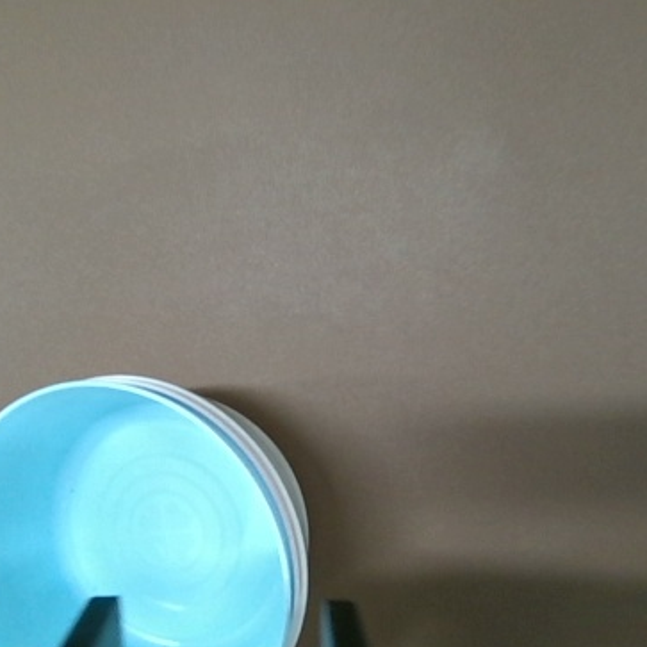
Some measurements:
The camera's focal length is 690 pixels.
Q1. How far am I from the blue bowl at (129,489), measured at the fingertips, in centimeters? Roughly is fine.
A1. It measures 10 centimeters.

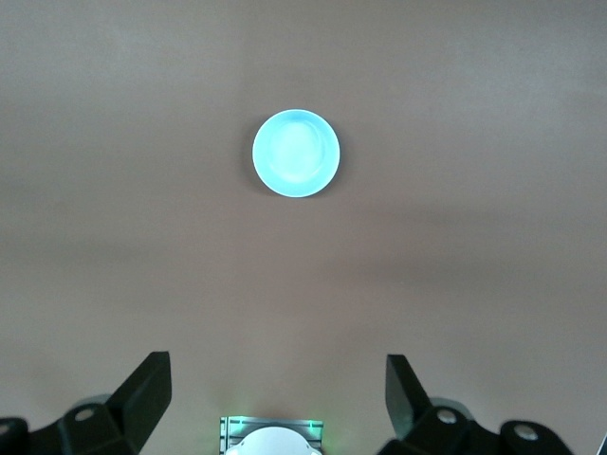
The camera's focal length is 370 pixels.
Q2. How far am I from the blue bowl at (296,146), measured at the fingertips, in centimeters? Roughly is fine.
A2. It measures 42 centimeters.

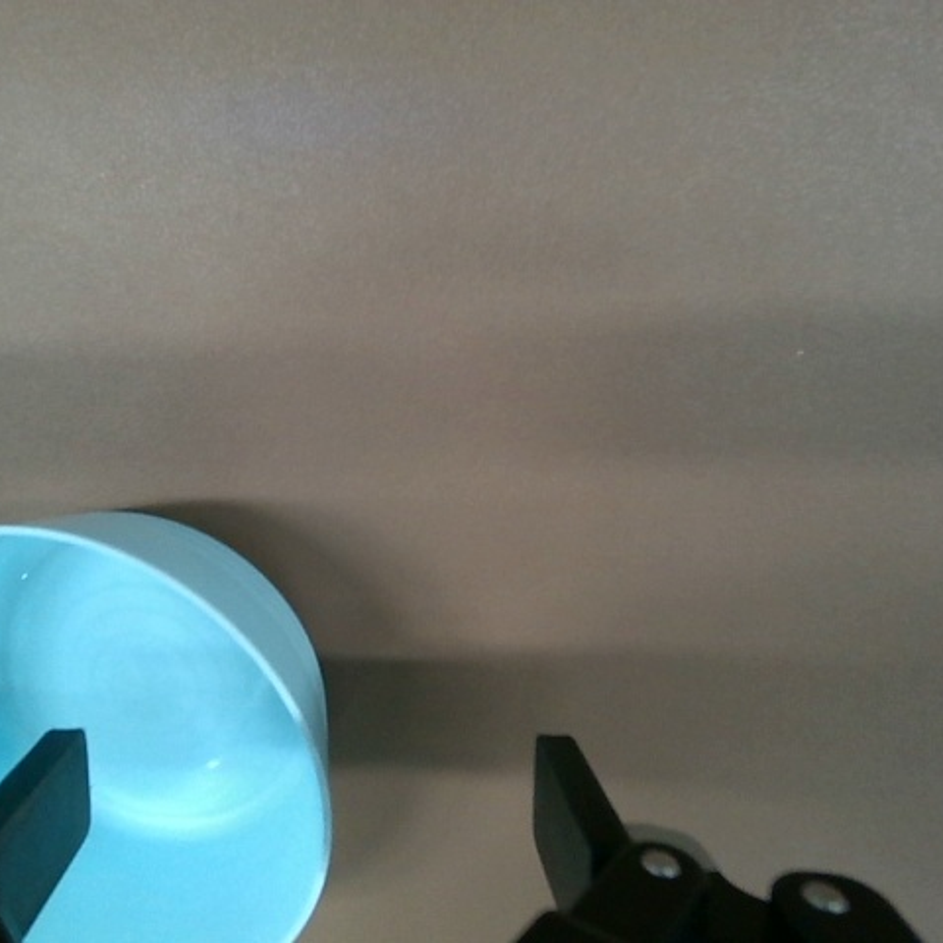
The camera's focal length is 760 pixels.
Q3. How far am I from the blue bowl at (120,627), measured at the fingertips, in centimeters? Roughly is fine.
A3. It measures 7 centimeters.

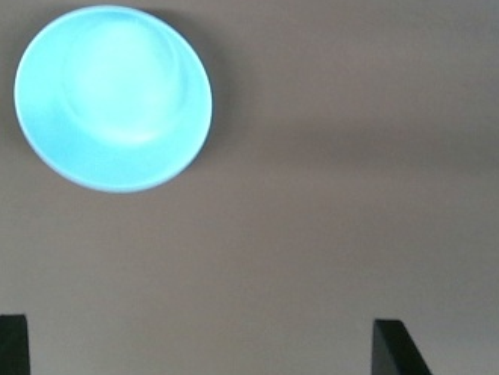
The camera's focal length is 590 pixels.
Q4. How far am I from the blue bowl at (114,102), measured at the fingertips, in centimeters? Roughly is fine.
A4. It measures 26 centimeters.

